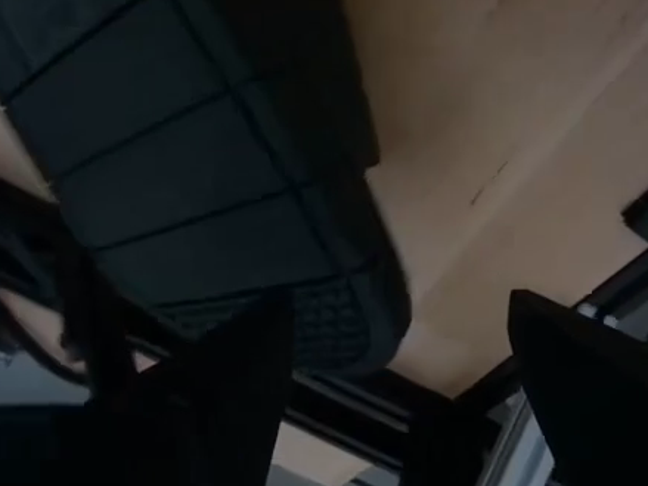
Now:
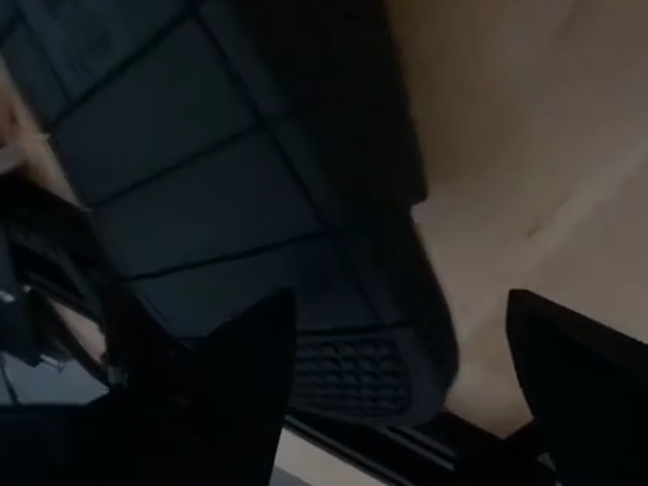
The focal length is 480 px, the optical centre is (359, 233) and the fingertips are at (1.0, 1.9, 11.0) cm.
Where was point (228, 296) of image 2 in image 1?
[195, 261]
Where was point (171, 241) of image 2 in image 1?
[138, 210]
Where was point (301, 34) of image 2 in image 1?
[265, 11]
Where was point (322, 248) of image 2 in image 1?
[285, 203]
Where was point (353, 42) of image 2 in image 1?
[311, 19]
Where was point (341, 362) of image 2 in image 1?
[304, 315]
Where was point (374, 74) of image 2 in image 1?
[330, 49]
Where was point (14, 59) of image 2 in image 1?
out of view
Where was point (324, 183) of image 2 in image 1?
[288, 145]
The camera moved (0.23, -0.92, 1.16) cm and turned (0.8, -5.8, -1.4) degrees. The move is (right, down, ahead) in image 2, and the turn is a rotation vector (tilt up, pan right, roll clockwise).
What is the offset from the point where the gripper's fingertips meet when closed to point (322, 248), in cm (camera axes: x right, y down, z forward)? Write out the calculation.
In image 1: (285, 203)
Lens distortion: small
Corrected for the turn = (285, 203) rotated by (-0.8, 5.8, 1.4) degrees = (335, 209)
Parallax in y = 209 - 248 = -39 px
Pixels from centre = 209 - 233 = -24 px
Depth = (focal length * move down - pixels from centre * move ahead) / parallax = (480 * (-0.92) - (-24) * 1.16) / (-39) = (-441.6 - (-27.84)) / (-39) = -413.76 / (-39) = 10.6 cm
Right of the camera = (x - centre x) * depth / focal length = (322 - 359) * 10.6 / 480 = -0.8 cm
Down from the camera = (y - centre y) * depth / focal length = (248 - 233) * 10.6 / 480 = 0.3 cm
From the fingertips = (right, down, depth) - fingertips = (-0.8, 0.3, 10.6) - (1.0, 1.9, 11.0) = (-1.8, -1.6, -0.4) cm
Is that point where the fingertips would close? maybe
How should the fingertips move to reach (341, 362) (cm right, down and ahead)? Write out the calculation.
In image 1: (304, 315)
Lens distortion: small
Corrected for the turn = (304, 315) rotated by (-0.8, 5.8, 1.4) degrees = (351, 321)
Parallax in y = 321 - 362 = -41 px
Pixels from centre = 321 - 233 = 88 px
Depth = (focal length * move down - pixels from centre * move ahead) / parallax = (480 * (-0.92) - 88 * 1.16) / (-41) = (-441.6 - 102.08) / (-41) = -543.68 / (-41) = 13.3 cm
Right of the camera = (x - centre x) * depth / focal length = (341 - 359) * 13.3 / 480 = -0.5 cm
Down from the camera = (y - centre y) * depth / focal length = (362 - 233) * 13.3 / 480 = 3.6 cm
From the fingertips = (right, down, depth) - fingertips = (-0.5, 3.6, 13.3) - (1.0, 1.9, 11.0) = (-1.5, 1.7, 2.3) cm
Is that point where the fingertips would close? no
